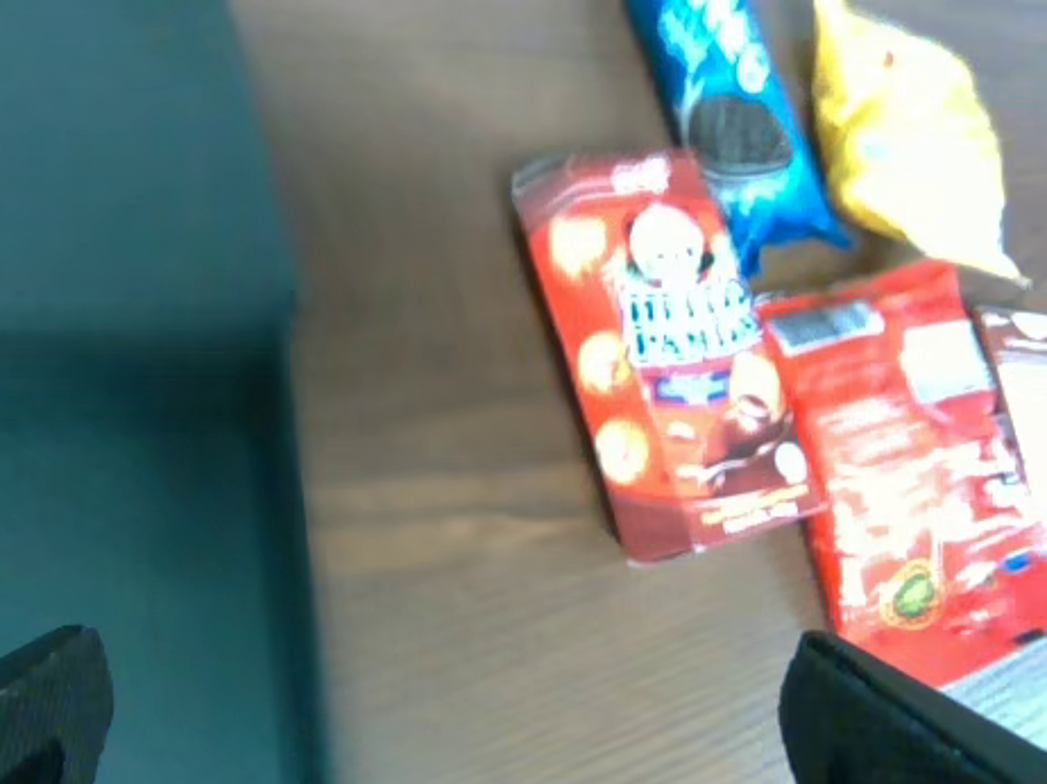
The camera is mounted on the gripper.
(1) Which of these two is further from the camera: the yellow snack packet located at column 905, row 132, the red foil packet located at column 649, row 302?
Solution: the yellow snack packet
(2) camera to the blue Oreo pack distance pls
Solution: roughly 31.4 cm
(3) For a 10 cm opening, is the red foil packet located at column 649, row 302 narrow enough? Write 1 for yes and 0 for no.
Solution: 1
